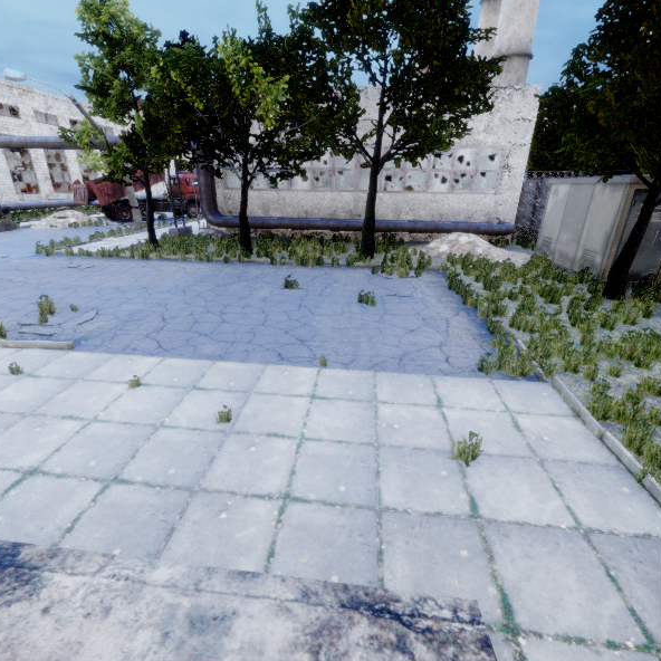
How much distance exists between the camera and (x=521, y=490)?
4034 millimetres

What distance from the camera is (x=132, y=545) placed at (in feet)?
10.8

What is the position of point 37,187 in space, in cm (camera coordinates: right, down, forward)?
(-2991, -1464, 3595)

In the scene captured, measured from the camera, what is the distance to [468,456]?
14.1 feet

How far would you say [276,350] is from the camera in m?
7.26

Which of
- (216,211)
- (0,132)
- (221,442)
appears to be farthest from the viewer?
(0,132)

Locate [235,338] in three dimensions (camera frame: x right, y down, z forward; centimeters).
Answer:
(-208, 18, 773)

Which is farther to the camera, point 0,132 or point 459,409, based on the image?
point 0,132

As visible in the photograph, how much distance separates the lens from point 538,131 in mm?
26372

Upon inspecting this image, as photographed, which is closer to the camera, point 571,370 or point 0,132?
point 571,370

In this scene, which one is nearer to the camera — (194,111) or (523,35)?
(194,111)

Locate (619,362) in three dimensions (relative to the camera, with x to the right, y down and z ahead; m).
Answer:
(5.12, 0.56, 6.43)

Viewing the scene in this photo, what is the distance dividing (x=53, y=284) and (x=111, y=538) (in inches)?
442

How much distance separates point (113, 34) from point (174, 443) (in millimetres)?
18124

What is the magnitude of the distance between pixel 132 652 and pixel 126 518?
4.49 ft

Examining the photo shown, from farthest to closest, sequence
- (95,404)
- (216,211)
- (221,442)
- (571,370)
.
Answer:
1. (216,211)
2. (571,370)
3. (95,404)
4. (221,442)

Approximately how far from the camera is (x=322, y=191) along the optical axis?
2126 centimetres

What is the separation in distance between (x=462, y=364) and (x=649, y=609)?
4227 millimetres

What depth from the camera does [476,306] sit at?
32.4ft

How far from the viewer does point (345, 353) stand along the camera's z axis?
718cm

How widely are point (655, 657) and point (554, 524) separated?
3.60 ft

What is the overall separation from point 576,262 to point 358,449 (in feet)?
45.9

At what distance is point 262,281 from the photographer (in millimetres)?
12221
